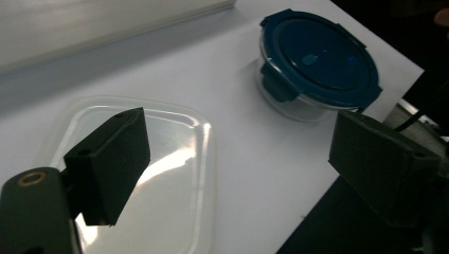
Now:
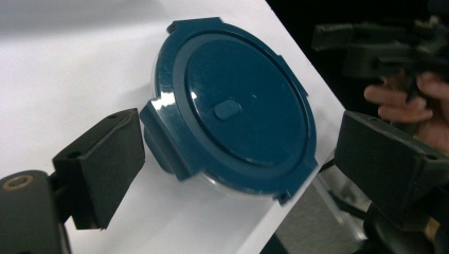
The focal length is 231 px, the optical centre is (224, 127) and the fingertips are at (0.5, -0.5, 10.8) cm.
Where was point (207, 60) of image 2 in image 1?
[290, 35]
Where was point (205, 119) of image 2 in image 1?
[298, 67]
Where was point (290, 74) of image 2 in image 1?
[348, 35]
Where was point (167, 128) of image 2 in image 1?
[280, 73]
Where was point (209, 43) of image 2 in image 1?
[288, 25]
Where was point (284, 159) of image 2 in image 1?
[356, 84]
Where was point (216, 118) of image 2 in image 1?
[304, 65]
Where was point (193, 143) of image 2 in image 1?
[296, 79]
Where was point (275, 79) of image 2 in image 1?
[337, 39]
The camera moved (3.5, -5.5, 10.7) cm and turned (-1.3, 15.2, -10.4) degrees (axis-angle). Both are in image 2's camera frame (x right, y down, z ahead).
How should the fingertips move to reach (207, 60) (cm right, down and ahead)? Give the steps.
Match in image 1: (290, 35)
Lens distortion: small
With the camera's turn undone = (290, 35) rotated by (1.3, -15.2, 10.4) degrees = (243, 41)
Shift in x = 243 - 207 = 36 px
Pixels from centre = 243 - 224 = 19 px
Depth = (focal length · move right - pixels from centre · move ahead) / shift = (231 · 3.5 - 19 · 10.7) / 36 = (808.5 - 203.3) / 36 = 605.2 / 36 = 16.8 cm
Right of the camera = (x - centre x) · depth / focal length = (207 - 224) · 16.8 / 231 = -1.2 cm
Down from the camera = (y - centre y) · depth / focal length = (60 - 127) · 16.8 / 231 = -4.9 cm
Offset = (right, down, depth) - fingertips = (-1.2, -4.9, 16.8) - (0.5, -0.5, 10.8) = (-1.7, -4.4, 6.0) cm
Is that point where the fingertips would close? no
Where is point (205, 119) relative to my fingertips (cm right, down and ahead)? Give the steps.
Match in image 1: (298, 67)
Lens distortion: small
With the camera's turn undone = (298, 67) rotated by (1.3, -15.2, 10.4) degrees = (244, 73)
Shift in y = 73 - 119 = -46 px
Pixels from centre = 73 - 127 = -54 px
Depth = (focal length · move down - pixels from centre · move ahead) / shift = (231 · (-5.5) - (-54) · 10.7) / (-46) = (-1270.5 - (-577.8)) / (-46) = -692.7 / (-46) = 15.1 cm
Right of the camera = (x - centre x) · depth / focal length = (205 - 224) · 15.1 / 231 = -1.2 cm
Down from the camera = (y - centre y) · depth / focal length = (119 - 127) · 15.1 / 231 = -0.5 cm
Offset = (right, down, depth) - fingertips = (-1.2, -0.5, 15.1) - (0.5, -0.5, 10.8) = (-1.7, 0.0, 4.3) cm
Is that point where the fingertips would close? no
